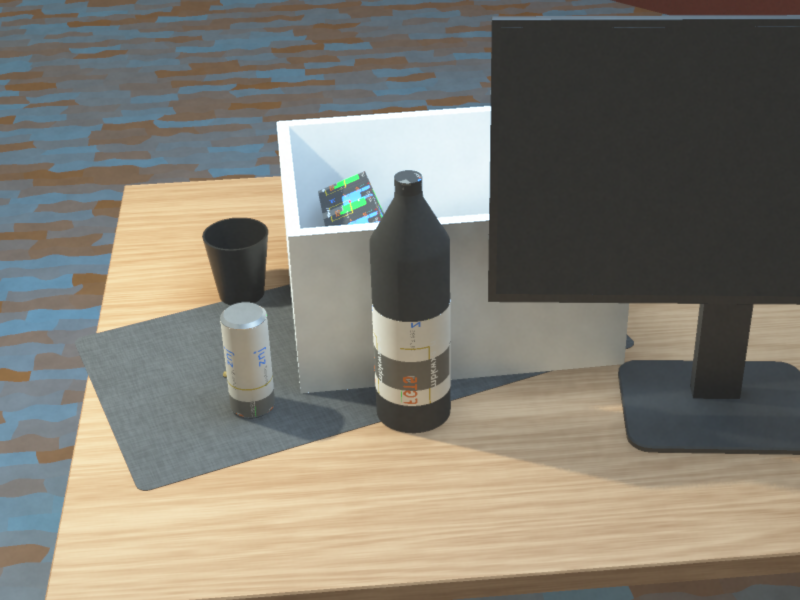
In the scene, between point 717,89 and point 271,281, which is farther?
point 271,281

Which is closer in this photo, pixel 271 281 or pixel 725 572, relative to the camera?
pixel 725 572

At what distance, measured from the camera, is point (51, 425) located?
9.389ft

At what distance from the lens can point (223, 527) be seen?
55.60 inches

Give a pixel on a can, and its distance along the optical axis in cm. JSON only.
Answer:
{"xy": [248, 359], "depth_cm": 151.6}

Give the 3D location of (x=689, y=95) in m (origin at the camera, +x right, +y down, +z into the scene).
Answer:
(0.293, -0.207, 1.344)

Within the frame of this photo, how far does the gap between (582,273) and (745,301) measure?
185 millimetres

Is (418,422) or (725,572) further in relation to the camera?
(418,422)

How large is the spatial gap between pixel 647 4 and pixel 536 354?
3479mm

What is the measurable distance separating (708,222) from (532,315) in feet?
0.84

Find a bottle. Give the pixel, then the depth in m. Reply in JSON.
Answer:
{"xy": [411, 311], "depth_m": 1.444}

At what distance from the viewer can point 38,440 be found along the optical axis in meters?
2.82

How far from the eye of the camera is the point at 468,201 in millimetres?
1819

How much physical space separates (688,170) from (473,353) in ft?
1.19

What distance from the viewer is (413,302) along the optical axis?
1438 mm

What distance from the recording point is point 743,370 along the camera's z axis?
1.54 m

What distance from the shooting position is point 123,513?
56.48 inches

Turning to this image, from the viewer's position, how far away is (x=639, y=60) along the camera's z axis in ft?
4.35

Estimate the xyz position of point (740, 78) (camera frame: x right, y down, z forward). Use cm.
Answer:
(34.2, -22.2, 133.2)
